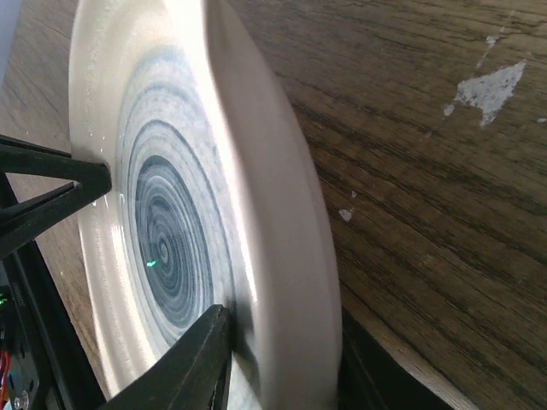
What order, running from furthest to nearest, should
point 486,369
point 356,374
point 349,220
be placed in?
point 349,220 > point 486,369 > point 356,374

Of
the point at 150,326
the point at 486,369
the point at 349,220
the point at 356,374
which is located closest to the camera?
the point at 356,374

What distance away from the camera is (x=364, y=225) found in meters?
0.12

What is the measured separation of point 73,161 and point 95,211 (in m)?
0.04

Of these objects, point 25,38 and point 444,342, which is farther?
point 25,38

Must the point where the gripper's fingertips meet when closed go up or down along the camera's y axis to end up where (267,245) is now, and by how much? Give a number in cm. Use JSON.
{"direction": "up", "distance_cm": 2.7}

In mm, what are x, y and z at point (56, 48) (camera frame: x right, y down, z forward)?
(-204, -149, 313)

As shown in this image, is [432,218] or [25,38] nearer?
[432,218]

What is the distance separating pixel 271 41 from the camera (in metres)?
0.15

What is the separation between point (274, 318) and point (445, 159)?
0.254ft

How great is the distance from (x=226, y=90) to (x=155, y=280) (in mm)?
124

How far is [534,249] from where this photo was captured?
90 millimetres

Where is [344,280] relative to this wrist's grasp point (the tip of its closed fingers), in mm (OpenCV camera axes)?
(25, -6, 28)

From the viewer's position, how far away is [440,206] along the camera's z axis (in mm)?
104

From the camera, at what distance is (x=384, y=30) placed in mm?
119

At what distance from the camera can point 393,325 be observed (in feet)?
0.36

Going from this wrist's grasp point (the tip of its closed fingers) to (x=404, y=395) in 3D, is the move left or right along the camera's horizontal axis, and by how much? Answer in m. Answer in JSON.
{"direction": "right", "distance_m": 0.019}

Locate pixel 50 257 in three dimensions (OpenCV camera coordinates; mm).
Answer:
(-196, 47, 293)

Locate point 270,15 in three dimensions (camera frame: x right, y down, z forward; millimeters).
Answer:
(-1, -87, 152)

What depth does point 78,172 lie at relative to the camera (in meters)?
0.17

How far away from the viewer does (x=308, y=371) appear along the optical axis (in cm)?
6.6

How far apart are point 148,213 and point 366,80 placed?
0.375 feet

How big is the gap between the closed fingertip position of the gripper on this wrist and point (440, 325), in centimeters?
5.1

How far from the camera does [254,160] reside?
6.5 cm

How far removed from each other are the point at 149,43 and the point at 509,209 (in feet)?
0.47

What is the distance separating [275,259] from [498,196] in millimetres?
73

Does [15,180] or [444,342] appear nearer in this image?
[444,342]
